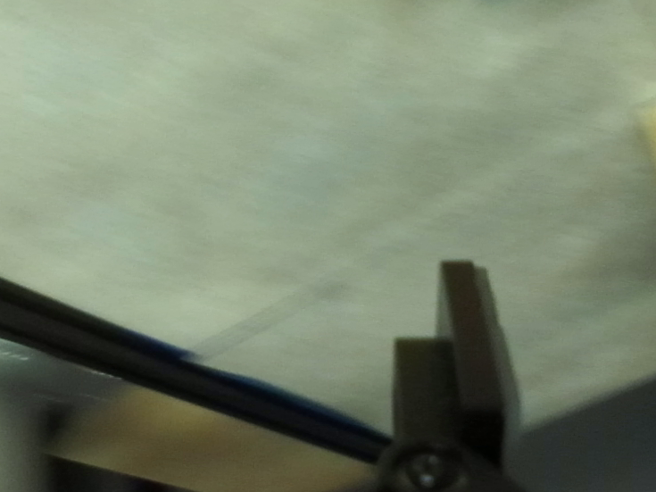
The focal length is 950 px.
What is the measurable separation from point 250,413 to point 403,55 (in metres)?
0.294

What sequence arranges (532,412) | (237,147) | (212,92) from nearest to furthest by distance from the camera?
1. (212,92)
2. (237,147)
3. (532,412)

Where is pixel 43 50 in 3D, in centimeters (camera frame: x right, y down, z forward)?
(-10.0, -6.9, 34.0)

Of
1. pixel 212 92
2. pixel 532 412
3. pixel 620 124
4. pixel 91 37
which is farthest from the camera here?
pixel 532 412

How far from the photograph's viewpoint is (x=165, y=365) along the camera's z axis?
529mm

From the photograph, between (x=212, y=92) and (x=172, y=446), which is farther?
(x=172, y=446)

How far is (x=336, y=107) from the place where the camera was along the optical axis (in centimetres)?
39.1

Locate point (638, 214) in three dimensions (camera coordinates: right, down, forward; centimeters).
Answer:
(16.5, -1.6, 50.0)

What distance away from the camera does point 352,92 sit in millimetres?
384

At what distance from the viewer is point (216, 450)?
67.0 cm

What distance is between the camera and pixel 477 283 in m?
0.136

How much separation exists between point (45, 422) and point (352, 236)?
0.245 m

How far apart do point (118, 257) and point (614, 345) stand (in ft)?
1.157

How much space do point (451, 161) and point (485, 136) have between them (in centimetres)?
2.1

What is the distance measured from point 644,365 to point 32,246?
443 mm

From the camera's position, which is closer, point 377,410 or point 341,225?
point 341,225

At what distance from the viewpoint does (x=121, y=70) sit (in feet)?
1.163

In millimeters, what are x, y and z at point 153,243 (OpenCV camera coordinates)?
(-81, -1, 448)

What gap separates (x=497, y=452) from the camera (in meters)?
0.110

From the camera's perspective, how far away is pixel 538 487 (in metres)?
0.734

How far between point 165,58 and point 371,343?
0.881 ft

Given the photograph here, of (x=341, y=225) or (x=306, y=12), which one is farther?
(x=341, y=225)

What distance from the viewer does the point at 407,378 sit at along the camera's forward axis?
129mm
